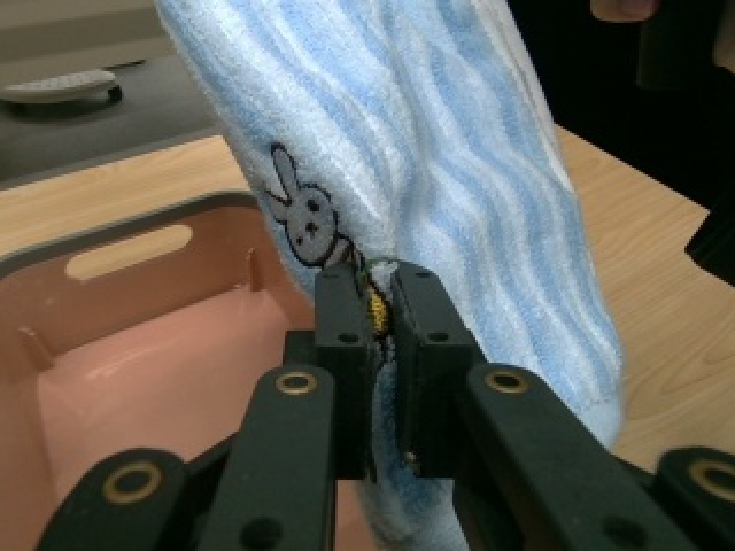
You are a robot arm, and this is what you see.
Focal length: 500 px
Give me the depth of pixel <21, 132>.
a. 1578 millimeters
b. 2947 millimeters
a.
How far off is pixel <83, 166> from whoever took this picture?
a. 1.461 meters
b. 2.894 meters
a.
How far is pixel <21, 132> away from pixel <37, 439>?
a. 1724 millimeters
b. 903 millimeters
a.
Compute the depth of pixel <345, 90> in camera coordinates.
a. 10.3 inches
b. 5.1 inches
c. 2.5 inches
b.
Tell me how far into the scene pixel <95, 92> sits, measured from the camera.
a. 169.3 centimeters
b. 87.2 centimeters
a.
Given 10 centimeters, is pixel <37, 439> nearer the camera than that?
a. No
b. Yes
a.
